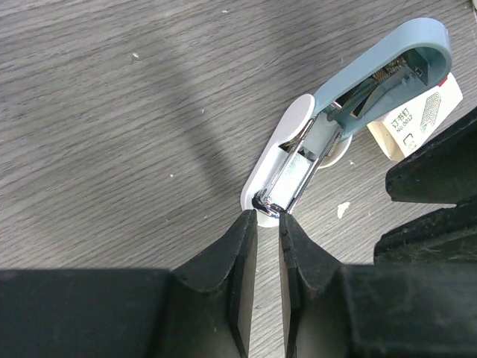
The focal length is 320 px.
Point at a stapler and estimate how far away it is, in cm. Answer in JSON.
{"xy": [405, 65], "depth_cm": 11.9}
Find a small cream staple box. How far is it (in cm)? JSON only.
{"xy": [402, 130], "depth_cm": 17.3}
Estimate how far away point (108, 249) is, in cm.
14.1
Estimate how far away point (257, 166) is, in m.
0.158
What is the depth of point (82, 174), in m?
0.133
